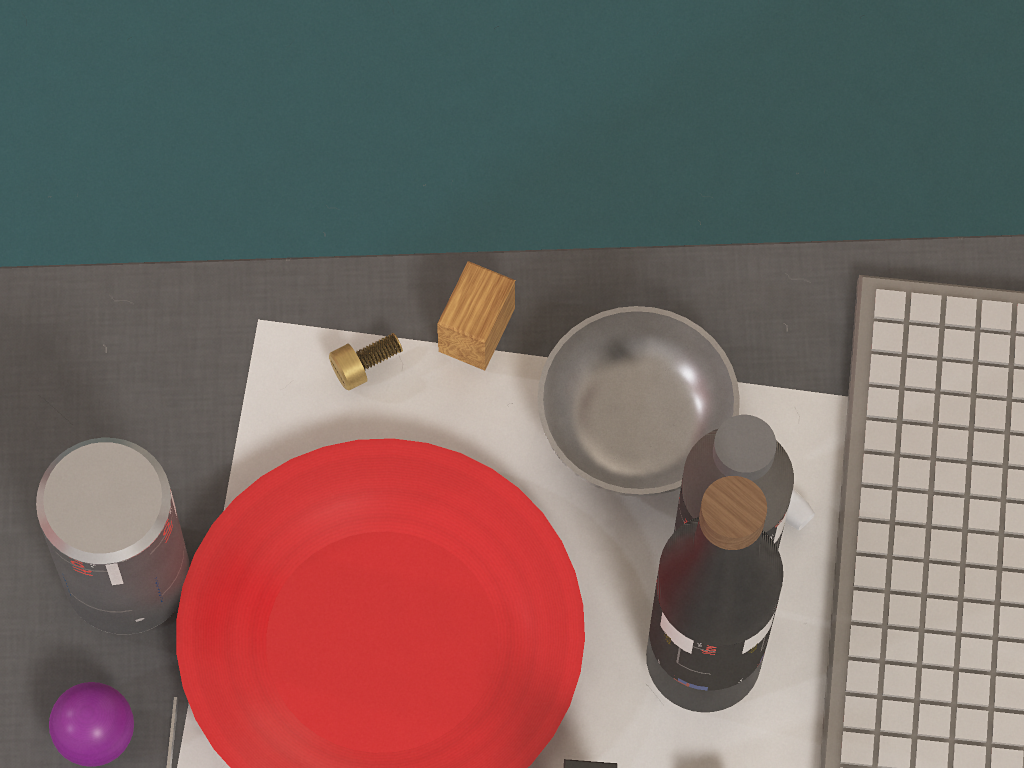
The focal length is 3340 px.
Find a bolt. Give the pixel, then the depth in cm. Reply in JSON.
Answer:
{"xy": [361, 360], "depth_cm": 177.8}

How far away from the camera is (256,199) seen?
2.622 m

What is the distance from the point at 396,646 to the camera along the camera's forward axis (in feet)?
5.676

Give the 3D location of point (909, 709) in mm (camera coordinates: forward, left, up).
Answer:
(1706, -203, -166)

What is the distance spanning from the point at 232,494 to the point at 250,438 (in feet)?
0.108

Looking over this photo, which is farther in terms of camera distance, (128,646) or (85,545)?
(128,646)

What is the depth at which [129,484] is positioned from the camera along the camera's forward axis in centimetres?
163.7

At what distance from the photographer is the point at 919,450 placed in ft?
5.769

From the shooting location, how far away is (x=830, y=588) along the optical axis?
1748mm

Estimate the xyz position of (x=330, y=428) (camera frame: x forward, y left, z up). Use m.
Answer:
(1.779, 0.097, -0.024)

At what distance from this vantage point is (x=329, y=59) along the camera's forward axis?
8.753 feet

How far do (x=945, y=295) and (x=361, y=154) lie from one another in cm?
92.2

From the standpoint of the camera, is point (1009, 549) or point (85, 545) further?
point (1009, 549)

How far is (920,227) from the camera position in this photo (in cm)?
261.7

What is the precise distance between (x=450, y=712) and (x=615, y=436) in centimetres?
17.5

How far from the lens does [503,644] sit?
1730mm

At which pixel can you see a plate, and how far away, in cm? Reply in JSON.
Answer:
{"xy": [380, 616], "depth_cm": 173.6}

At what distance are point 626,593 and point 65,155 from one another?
102.2 centimetres
